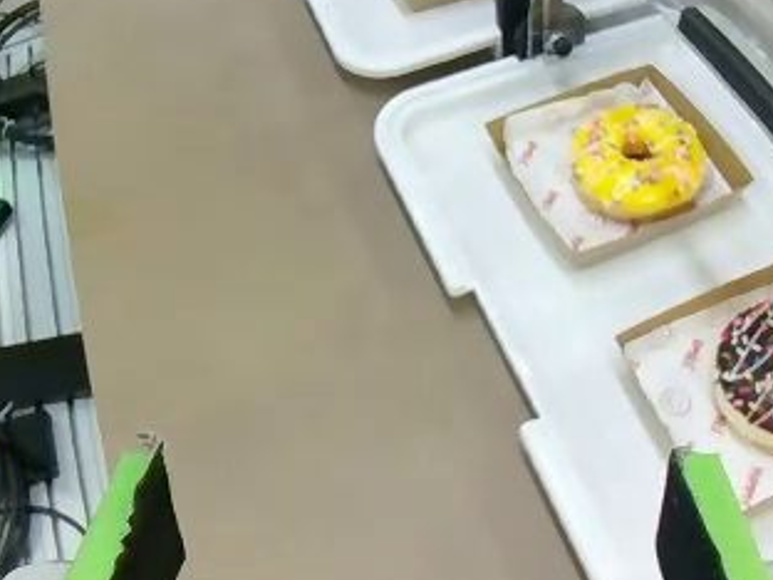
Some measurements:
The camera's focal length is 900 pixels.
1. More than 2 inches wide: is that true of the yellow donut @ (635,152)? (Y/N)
Y.
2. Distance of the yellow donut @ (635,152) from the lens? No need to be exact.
Approximately 61 centimeters.
